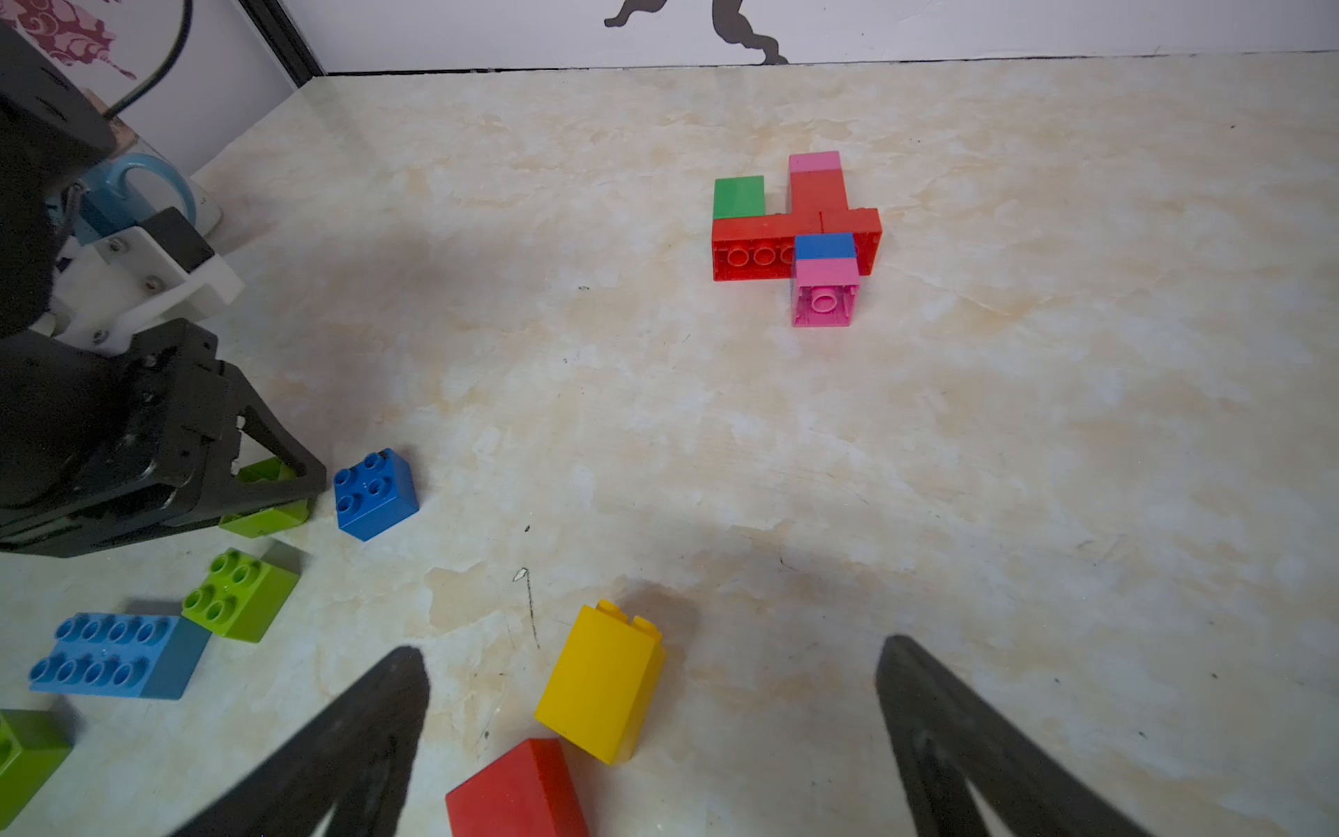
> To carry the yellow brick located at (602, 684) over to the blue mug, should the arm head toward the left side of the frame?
yes
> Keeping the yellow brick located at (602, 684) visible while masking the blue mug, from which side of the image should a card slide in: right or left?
left
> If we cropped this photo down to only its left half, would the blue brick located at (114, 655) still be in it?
yes
